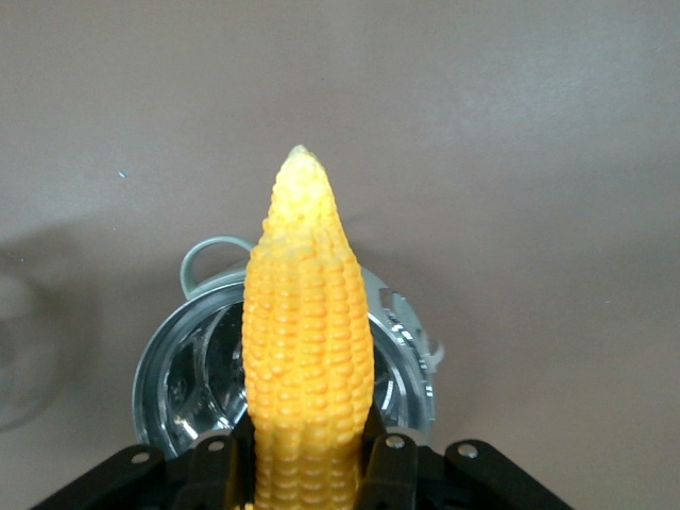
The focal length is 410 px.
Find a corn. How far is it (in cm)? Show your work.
Pixel: (308, 340)
Edge pixels: (243, 331), (368, 325)
Apparent size = √((368 - 243)² + (331 - 325)²) = 125 px
Real size ≈ 4.3 cm
Depth = focal length × real size / apparent size = 410 × 4.3 / 125 = 14.1 cm
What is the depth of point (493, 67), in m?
0.38
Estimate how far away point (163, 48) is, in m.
0.40
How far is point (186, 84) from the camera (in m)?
0.40
